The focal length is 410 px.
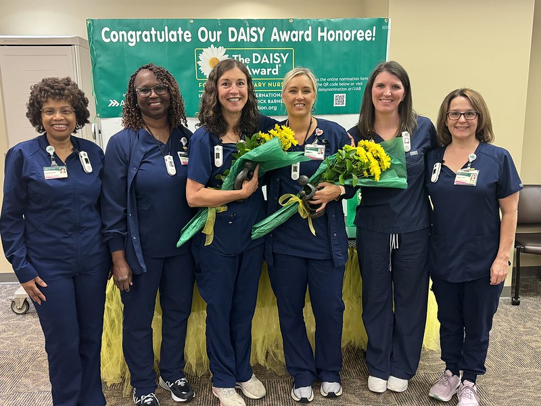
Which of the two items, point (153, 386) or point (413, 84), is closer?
point (153, 386)

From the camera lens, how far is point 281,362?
259 cm

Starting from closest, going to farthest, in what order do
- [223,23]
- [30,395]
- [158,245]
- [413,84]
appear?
[158,245] → [30,395] → [223,23] → [413,84]

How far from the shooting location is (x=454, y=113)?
6.59 feet

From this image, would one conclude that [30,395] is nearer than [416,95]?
Yes

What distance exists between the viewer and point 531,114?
408 cm

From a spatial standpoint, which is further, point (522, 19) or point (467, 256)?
point (522, 19)

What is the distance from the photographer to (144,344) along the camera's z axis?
214 centimetres

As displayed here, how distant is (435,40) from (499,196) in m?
2.00

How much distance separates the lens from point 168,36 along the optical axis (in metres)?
2.96

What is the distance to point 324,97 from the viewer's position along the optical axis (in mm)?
3168

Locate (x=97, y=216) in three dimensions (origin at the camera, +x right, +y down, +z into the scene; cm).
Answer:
(-79, 6, 188)

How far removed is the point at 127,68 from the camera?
2.96 meters

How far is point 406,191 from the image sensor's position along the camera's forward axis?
2098 mm

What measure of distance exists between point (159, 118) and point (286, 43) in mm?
1450

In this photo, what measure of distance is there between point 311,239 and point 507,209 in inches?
37.7

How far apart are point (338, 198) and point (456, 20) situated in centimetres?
238

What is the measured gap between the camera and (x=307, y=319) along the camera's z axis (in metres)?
2.61

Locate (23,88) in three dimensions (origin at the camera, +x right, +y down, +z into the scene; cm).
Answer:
(-219, -101, 365)

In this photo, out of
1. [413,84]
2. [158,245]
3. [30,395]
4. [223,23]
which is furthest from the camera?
[413,84]

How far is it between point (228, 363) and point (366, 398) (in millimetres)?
792

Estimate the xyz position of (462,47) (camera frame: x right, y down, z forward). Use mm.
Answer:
(1625, -1311, 3469)

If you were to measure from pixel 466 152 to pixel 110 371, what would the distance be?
2306mm
